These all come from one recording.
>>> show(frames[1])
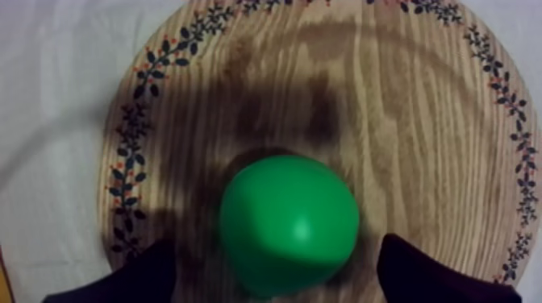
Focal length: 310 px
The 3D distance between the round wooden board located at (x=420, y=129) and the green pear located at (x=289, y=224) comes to 114 mm.
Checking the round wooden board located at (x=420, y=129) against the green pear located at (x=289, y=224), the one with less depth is the green pear.
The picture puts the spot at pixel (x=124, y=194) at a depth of 186 mm.
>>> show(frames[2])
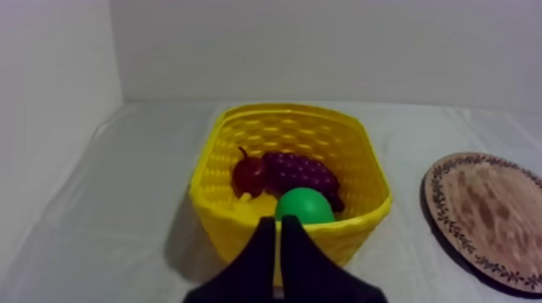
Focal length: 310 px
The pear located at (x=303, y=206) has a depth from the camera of 327 mm.
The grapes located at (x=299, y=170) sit 411 mm from the camera.
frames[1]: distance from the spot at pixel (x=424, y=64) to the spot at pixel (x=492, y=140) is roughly 76 mm
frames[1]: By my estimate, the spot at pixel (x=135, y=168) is 186 mm from the camera.
